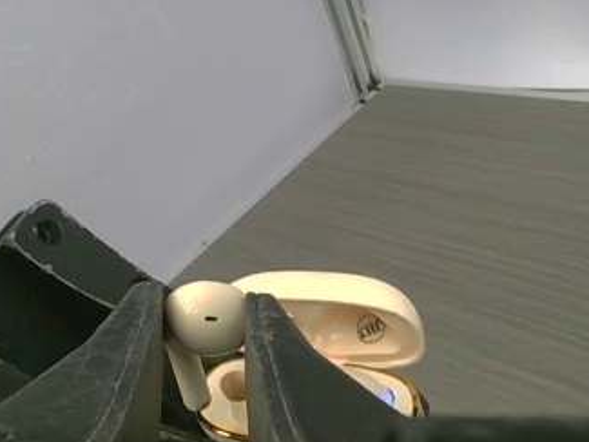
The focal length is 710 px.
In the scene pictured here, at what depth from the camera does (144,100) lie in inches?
29.15

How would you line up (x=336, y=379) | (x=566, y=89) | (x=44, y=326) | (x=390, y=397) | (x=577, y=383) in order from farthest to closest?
(x=566, y=89), (x=577, y=383), (x=44, y=326), (x=390, y=397), (x=336, y=379)

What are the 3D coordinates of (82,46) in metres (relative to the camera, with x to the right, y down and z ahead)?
(-0.208, -0.172, 0.678)

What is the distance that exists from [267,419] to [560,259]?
0.534m

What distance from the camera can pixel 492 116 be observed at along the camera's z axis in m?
0.763

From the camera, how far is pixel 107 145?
0.722 meters

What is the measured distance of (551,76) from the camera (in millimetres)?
794

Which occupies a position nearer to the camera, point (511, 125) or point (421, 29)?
point (511, 125)

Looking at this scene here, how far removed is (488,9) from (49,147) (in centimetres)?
48.8

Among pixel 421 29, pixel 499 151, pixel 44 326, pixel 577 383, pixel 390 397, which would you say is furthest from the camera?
pixel 421 29

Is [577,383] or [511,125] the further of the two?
[511,125]

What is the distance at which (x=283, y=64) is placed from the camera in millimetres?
865

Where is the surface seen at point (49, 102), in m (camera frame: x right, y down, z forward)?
(-0.238, -0.115, 0.667)

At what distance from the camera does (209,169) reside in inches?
32.30

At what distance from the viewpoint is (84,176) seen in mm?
709

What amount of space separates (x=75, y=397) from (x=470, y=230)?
58.0 cm

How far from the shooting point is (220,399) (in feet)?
0.565

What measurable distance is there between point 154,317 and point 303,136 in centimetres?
80.0

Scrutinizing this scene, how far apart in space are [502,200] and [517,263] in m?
0.084

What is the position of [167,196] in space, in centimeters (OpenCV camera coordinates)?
(-14.3, -2.7, 78.7)

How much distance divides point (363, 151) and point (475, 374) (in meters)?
0.340

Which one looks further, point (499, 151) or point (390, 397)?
point (499, 151)

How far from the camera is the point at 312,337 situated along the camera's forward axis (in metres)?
0.163
